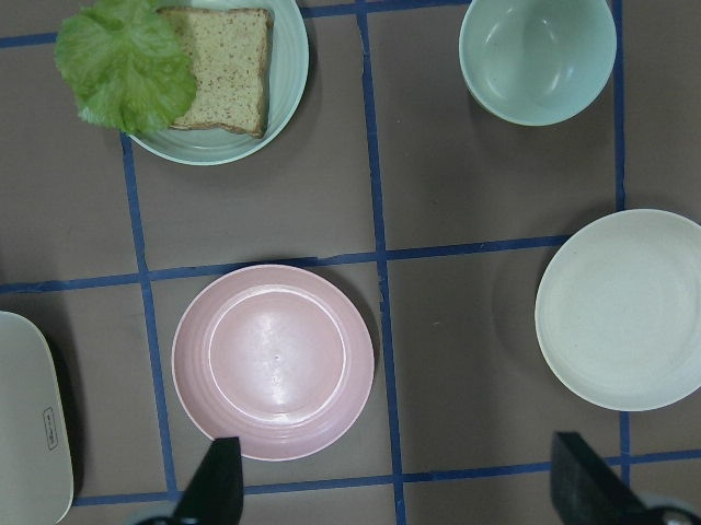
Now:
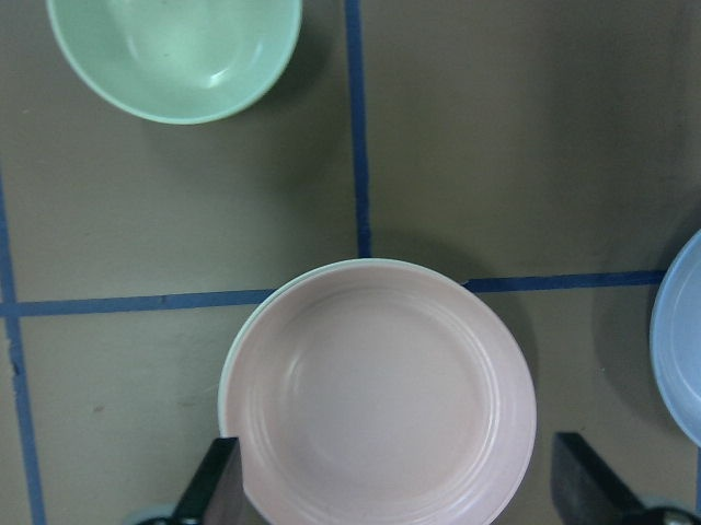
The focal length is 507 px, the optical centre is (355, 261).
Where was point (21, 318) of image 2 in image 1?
[388, 261]
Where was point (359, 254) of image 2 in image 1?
[618, 209]
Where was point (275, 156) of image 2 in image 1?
[561, 145]
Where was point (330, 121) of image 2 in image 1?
[599, 119]
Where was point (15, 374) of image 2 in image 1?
[382, 299]
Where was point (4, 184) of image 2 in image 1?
[380, 170]
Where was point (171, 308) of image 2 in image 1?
[488, 252]
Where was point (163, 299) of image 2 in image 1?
[483, 245]
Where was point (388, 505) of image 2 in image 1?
[637, 384]
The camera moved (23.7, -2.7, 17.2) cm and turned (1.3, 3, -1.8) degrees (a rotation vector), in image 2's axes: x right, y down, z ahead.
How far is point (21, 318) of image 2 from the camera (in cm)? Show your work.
Same point in image 1: (388, 261)
Lens distortion: small
Without the rotation = (388, 261) rotated by (-1.3, -3, 1.8) degrees = (361, 273)
Parallax in x = 361 - 21 = 340 px
Pixels from centre = 361 - 355 = 6 px
Depth = (focal length * move right - pixels from centre * move ahead) / parallax = (507 * 23.7 - 6 * 17.2) / 340 = (12015.9 - 103.2) / 340 = 11912.7 / 340 = 35.0 cm
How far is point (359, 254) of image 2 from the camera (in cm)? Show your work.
Same point in image 1: (618, 209)
Lens distortion: small
Without the rotation = (618, 209) rotated by (-1.3, -3, 1.8) degrees = (586, 229)
Parallax in x = 586 - 359 = 227 px
Pixels from centre = 586 - 355 = 231 px
Depth = (focal length * move right - pixels from centre * move ahead) / parallax = (507 * 23.7 - 231 * 17.2) / 227 = (12015.9 - 3973.2) / 227 = 8042.7 / 227 = 35.4 cm
